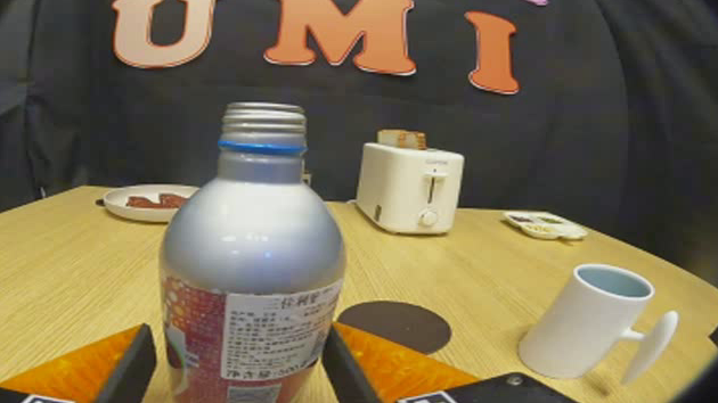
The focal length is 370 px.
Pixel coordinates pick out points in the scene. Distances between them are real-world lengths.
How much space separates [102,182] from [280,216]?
0.942 meters

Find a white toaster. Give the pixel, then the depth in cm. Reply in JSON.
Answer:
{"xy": [409, 187], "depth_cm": 55.1}

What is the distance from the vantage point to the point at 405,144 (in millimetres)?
611

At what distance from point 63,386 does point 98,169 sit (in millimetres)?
953

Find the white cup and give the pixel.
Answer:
(588, 335)

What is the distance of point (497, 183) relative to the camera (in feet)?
2.969

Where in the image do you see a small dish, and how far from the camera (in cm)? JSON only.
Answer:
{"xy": [546, 224], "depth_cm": 68.2}

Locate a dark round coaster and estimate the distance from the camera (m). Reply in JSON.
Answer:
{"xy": [394, 326], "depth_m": 0.314}

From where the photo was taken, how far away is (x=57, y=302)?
236 millimetres

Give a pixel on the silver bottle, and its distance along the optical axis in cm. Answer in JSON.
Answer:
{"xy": [250, 278], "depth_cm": 10.8}

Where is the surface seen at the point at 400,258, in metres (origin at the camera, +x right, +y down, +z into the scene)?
(0.057, 0.083, 0.480)

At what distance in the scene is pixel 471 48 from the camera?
2.738 feet

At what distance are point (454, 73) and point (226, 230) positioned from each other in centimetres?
86.4

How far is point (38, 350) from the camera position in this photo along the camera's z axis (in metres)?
0.167

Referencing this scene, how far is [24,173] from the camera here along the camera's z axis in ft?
2.285

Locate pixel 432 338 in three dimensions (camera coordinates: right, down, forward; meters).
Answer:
(0.071, 0.130, 0.299)

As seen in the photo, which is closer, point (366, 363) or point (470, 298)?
point (366, 363)

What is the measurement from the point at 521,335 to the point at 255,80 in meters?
0.775

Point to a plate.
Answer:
(149, 203)

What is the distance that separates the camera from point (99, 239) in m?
0.398

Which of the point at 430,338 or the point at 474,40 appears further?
the point at 474,40

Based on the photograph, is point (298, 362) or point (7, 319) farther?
point (7, 319)

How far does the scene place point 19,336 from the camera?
171 mm
